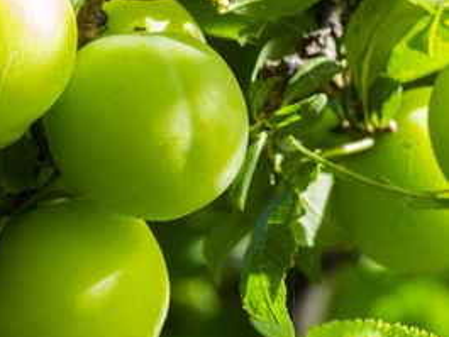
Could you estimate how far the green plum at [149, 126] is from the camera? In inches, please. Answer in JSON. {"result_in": 14}
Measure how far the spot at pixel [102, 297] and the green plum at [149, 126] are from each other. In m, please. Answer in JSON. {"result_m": 0.04}
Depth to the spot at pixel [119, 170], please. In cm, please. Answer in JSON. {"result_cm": 36}
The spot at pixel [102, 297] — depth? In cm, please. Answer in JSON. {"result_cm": 38}
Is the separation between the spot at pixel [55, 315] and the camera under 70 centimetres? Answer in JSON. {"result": true}
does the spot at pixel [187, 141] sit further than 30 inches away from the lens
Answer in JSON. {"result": false}
